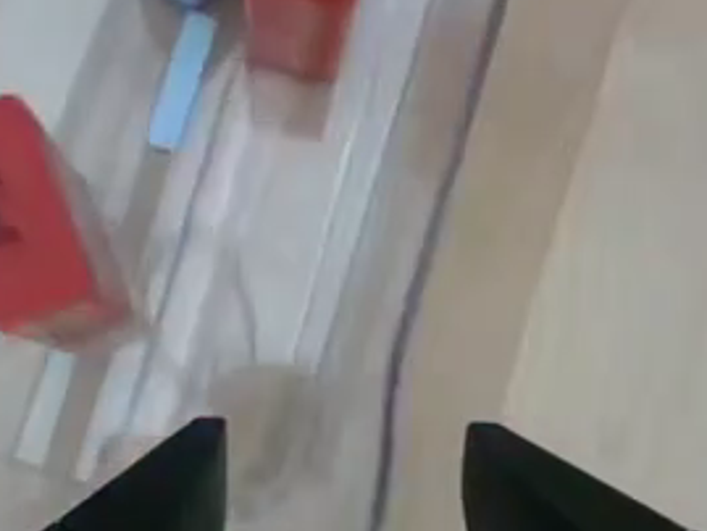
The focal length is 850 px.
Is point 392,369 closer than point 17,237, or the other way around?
point 17,237

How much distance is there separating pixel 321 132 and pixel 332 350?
61 mm

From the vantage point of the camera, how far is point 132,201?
23.2cm

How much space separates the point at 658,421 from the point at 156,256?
14.3 centimetres

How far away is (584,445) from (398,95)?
0.109m

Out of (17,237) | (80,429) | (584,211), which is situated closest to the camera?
(17,237)

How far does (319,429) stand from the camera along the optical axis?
226mm

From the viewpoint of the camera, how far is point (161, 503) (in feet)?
0.252

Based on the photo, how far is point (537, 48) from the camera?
253 mm

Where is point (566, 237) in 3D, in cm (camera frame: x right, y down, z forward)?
(5.8, -0.7, 24.4)

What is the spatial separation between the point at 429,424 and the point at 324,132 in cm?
8.6

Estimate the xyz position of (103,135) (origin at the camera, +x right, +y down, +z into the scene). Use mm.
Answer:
(-70, -36, 234)

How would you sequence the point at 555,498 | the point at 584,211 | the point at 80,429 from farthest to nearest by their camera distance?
the point at 584,211 → the point at 80,429 → the point at 555,498

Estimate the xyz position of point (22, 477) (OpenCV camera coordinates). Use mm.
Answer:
(-88, 56, 215)

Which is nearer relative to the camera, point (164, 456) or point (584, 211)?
point (164, 456)

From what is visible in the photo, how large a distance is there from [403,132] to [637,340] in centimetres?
8.6

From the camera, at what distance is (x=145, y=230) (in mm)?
231

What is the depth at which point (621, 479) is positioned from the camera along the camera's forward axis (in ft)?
0.765

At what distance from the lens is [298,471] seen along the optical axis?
22.4cm

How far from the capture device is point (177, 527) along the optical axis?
73 mm

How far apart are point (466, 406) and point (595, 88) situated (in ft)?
0.323

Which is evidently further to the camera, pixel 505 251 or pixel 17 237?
pixel 505 251

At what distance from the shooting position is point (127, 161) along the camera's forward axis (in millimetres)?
233
